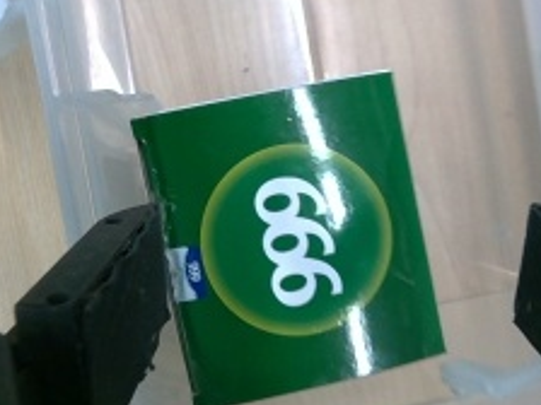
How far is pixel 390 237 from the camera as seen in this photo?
0.494 feet

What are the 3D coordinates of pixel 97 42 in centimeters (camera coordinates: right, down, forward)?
(-7.1, -6.7, 22.1)

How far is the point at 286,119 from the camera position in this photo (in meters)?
0.148

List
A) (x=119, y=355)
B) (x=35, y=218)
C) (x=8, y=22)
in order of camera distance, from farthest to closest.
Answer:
(x=35, y=218) > (x=8, y=22) > (x=119, y=355)

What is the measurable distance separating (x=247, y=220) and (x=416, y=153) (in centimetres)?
11.2

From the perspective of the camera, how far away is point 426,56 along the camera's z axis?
0.231 meters

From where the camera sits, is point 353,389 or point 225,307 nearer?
point 225,307

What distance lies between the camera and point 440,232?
0.232 m

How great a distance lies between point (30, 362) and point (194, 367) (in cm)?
8.9

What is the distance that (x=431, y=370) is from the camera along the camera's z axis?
233 millimetres

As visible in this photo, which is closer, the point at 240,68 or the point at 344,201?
the point at 344,201

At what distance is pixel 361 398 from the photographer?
23.1 cm

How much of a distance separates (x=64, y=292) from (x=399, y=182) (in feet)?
0.343

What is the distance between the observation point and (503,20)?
23.3cm

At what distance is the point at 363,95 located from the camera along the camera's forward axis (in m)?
0.150

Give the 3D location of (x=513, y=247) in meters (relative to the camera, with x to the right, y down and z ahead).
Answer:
(0.111, 0.021, 0.235)

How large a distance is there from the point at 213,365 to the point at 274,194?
52mm

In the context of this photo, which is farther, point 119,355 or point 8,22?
point 8,22

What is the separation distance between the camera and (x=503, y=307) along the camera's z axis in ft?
0.773

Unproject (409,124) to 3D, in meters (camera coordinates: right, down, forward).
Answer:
(0.062, -0.035, 0.231)

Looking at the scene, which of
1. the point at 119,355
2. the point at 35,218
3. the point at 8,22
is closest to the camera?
the point at 119,355

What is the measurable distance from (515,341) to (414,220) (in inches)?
4.95

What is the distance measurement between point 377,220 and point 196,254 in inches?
2.07
